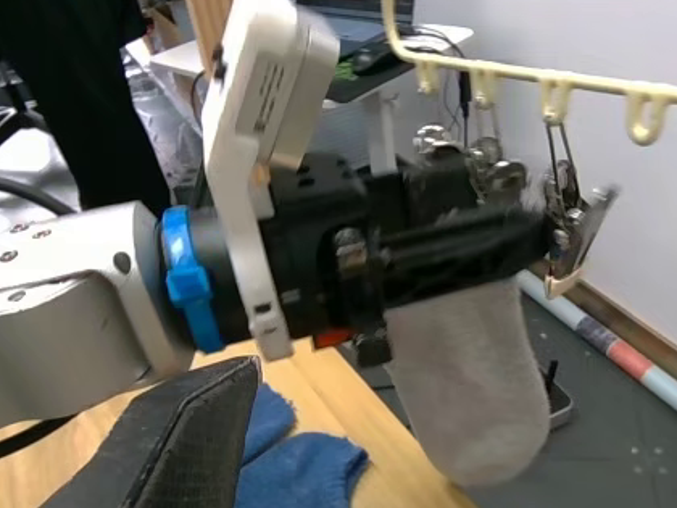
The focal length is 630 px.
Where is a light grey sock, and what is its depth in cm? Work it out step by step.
Pixel: (463, 368)
Endpoints: (405, 406), (539, 371)
Apparent size = √((539 − 405)² + (406 − 371)²) = 138 px
Actual size ≈ 6.3 cm
Depth = focal length × actual size ÷ apparent size = 630 × 6.3 ÷ 138 = 28.8 cm
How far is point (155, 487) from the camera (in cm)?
6.6
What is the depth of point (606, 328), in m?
1.324
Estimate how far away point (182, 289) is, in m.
0.189
